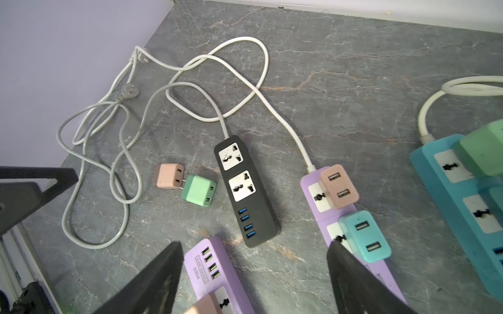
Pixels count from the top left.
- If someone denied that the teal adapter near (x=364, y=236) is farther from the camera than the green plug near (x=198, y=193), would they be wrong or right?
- Right.
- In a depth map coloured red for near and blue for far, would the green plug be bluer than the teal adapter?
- Yes.
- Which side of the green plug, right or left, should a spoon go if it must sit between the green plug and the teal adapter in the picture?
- Right.
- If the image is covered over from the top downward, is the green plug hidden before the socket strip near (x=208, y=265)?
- Yes.
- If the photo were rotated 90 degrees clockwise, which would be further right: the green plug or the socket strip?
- The green plug.
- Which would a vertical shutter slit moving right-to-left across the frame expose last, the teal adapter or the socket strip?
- The socket strip.
